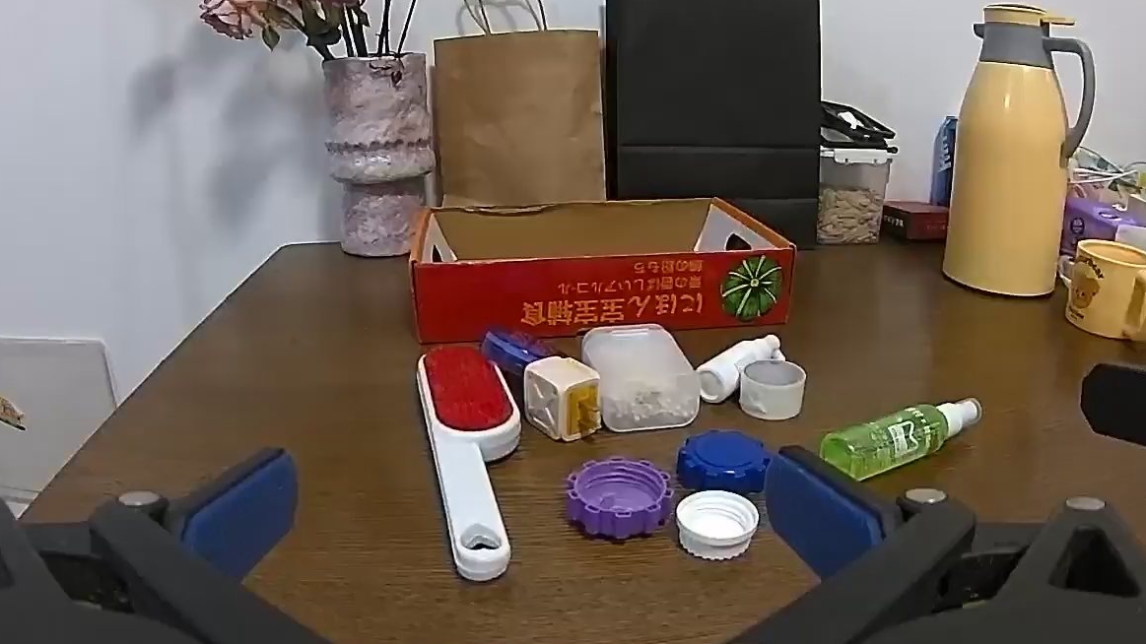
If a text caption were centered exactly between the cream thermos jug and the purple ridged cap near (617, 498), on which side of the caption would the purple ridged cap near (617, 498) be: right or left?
left
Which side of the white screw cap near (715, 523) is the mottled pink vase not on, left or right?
right
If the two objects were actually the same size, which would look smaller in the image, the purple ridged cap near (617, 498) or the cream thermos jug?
the cream thermos jug
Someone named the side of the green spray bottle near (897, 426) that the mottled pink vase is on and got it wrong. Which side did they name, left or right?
right
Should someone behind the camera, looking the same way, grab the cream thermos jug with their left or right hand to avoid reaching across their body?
right
